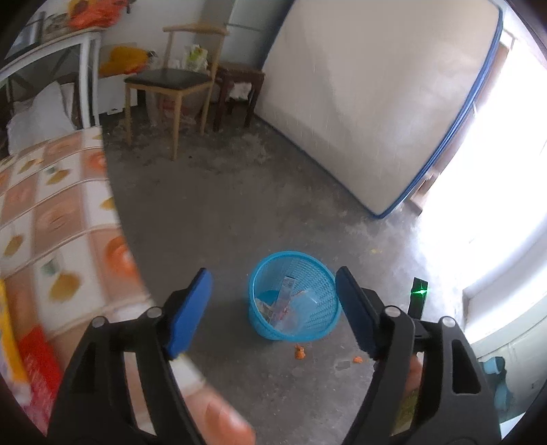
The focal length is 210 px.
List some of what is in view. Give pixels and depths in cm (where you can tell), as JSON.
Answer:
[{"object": "concrete floor", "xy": [239, 212], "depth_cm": 93.7}, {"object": "mattress", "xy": [376, 102], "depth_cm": 97.9}, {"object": "fruit-patterned cloth", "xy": [50, 222]}, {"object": "blue mesh basket", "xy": [319, 329]}, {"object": "wooden chair", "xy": [170, 81], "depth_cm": 78.6}]

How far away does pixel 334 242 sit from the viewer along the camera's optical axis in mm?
995

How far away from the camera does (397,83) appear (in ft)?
2.760

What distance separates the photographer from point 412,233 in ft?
4.260

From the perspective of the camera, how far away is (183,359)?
15.2 cm

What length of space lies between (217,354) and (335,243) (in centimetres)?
72.3

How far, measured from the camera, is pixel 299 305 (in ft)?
2.003

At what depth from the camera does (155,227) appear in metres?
0.756

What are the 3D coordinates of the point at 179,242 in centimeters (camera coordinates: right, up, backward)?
(-35.9, -7.7, -75.4)

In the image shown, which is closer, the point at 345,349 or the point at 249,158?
the point at 345,349

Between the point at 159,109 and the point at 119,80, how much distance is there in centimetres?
50.7

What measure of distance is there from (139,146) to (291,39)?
4.486ft

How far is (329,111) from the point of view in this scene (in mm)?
1216

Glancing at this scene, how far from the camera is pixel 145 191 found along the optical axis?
2.772 ft

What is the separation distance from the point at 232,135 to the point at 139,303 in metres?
1.376

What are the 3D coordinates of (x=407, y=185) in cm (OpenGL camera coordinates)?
(78.4, 21.4, -104.7)

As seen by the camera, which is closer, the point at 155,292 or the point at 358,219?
the point at 155,292

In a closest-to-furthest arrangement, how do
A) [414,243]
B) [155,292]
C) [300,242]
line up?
[155,292] → [300,242] → [414,243]
